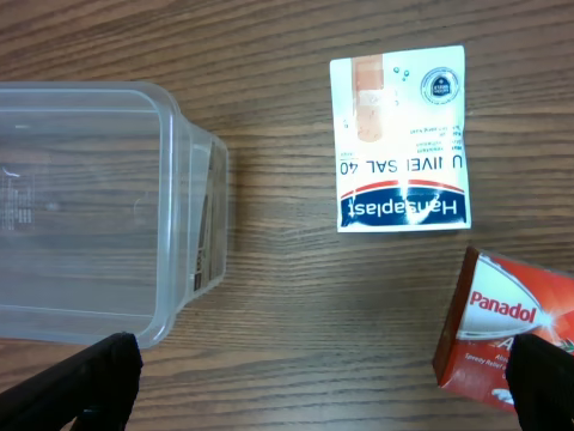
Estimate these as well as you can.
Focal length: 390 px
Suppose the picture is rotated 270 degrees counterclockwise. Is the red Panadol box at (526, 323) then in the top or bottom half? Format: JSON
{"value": "bottom"}

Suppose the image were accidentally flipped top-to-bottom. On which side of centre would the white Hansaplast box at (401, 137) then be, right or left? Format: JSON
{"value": "right"}

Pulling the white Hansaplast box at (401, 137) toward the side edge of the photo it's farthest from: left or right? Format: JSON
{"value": "left"}

